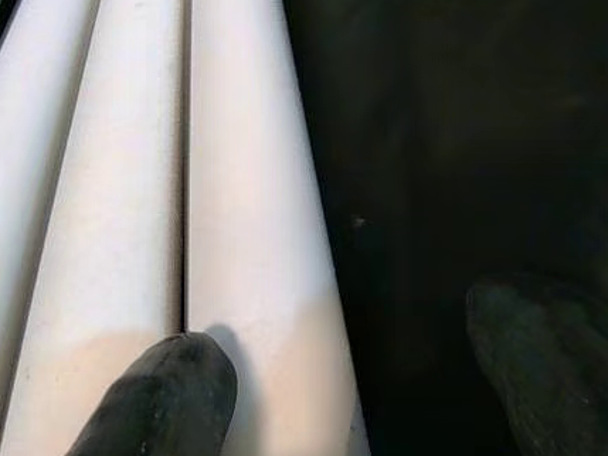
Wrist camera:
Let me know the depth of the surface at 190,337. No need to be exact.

Close to 4 inches.

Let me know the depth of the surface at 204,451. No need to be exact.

Close to 3 inches.

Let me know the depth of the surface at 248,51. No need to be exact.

Close to 7 inches.

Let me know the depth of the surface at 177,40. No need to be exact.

Close to 7 inches.

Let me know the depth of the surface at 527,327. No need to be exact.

Close to 3 inches.

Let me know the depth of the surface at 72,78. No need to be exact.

Close to 7 inches.

